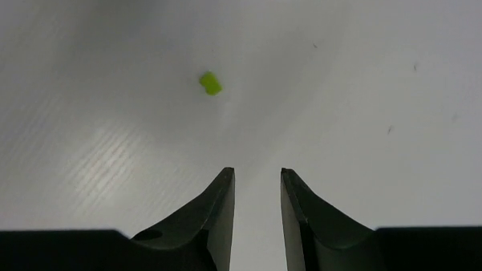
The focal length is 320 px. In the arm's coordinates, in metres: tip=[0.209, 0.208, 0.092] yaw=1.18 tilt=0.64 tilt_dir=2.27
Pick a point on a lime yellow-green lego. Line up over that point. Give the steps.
Lime yellow-green lego: at (212, 87)
Where the gripper would land: (209, 119)
Offset right in the picture ≈ 0.002 m
Offset up in the picture ≈ 0.026 m
Picture right, in the arm's axes = (cos(yaw), sin(yaw)) = (cos(1.18), sin(1.18)) = (0.381, 0.925)
Picture up, in the arm's axes = (-sin(yaw), cos(yaw)) = (-0.925, 0.381)
Move = offset right × picture right + offset up × picture up = 0.002 × (0.381, 0.925) + 0.026 × (-0.925, 0.381) = (-0.023, 0.012) m
Goal = tip + move = (0.209, 0.208) + (-0.023, 0.012) = (0.186, 0.220) m
Distance to move = √((-0.023)² + 0.012²) = 0.026 m
Lined up already (within 0.02 m)? 0.026 ≥ 0.02, so no
